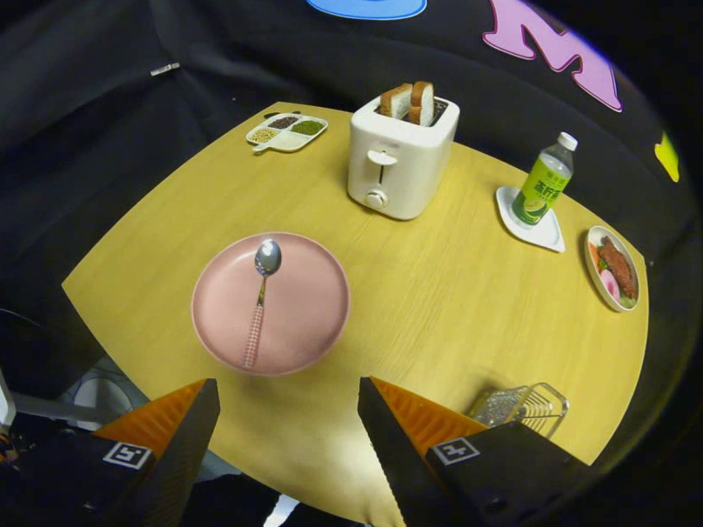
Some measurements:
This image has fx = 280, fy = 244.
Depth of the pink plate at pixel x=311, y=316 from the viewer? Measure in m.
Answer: Relative to the camera, the pink plate at pixel x=311, y=316 sits at a depth of 0.337 metres.
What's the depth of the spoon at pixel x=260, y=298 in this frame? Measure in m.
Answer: In camera coordinates, the spoon at pixel x=260, y=298 has a depth of 0.347 metres.
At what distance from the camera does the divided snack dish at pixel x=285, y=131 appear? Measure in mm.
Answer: The estimated depth of the divided snack dish at pixel x=285, y=131 from the camera is 590 millimetres.
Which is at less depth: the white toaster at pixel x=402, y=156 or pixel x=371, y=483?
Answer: Comparing how far the white toaster at pixel x=402, y=156 and pixel x=371, y=483 are from the camera, the nearer is pixel x=371, y=483.
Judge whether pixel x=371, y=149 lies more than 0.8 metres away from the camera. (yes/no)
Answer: No.
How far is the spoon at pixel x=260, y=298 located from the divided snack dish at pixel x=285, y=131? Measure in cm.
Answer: Straight-line distance, the spoon at pixel x=260, y=298 to the divided snack dish at pixel x=285, y=131: 47.6 centimetres.
